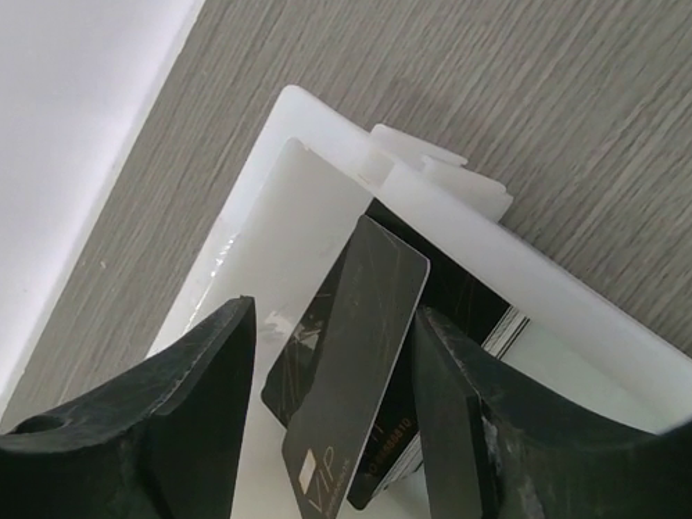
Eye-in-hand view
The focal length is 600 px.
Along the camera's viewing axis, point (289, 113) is 0.145 meters out.
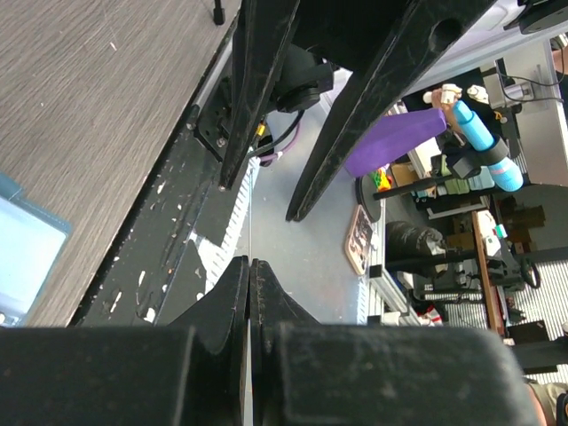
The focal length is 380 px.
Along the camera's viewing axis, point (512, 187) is 0.770 meters out.
